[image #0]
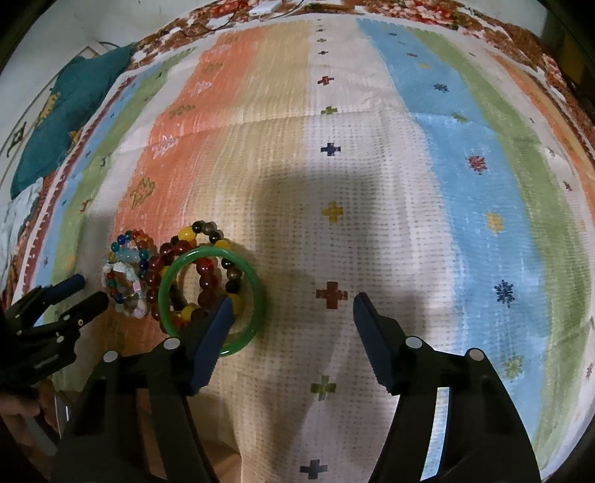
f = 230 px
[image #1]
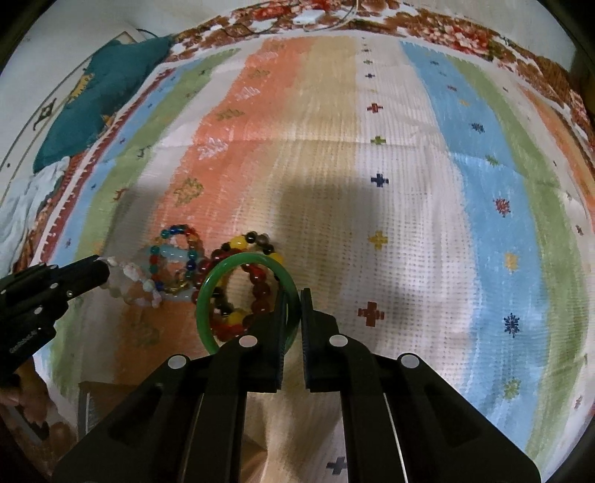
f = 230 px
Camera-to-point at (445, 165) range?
0.184 m

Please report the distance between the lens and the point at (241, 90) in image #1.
0.301 m

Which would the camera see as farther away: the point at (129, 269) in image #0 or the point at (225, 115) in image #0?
the point at (225, 115) in image #0

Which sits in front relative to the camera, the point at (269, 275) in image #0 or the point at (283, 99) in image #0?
the point at (269, 275) in image #0

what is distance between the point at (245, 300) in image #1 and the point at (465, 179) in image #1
0.232 m

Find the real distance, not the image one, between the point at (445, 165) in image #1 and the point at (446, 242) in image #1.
0.086 m

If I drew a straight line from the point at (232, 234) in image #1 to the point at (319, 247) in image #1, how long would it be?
0.076 m

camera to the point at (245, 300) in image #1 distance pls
0.169 m

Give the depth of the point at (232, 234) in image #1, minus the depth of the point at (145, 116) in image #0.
-0.072 m

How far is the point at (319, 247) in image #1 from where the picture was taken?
0.177 m

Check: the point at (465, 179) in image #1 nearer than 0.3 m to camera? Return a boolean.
true

